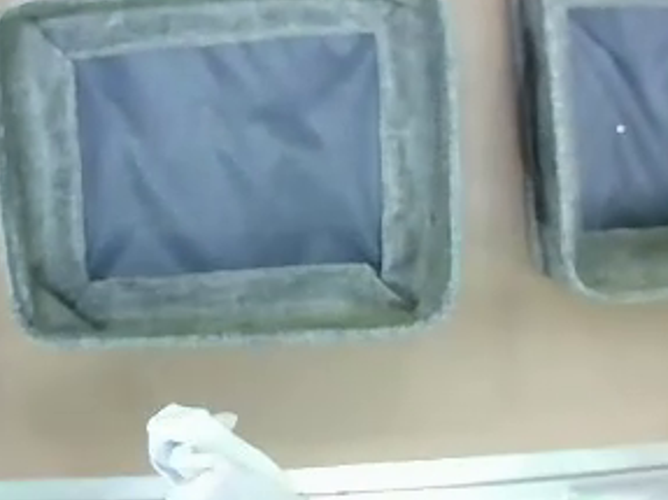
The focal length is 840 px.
Given pixel (x=261, y=387) and the wad at (x=217, y=480), the farther one from the lens is pixel (x=261, y=387).
In camera coordinates, pixel (x=524, y=1) has a depth of 549 mm.
The range from the camera to pixel (x=194, y=147) is 569 mm.
In this image, the depth of pixel (x=406, y=315) is roughly 549 mm.
The camera's distance to pixel (x=650, y=110) comes out to 587 mm.
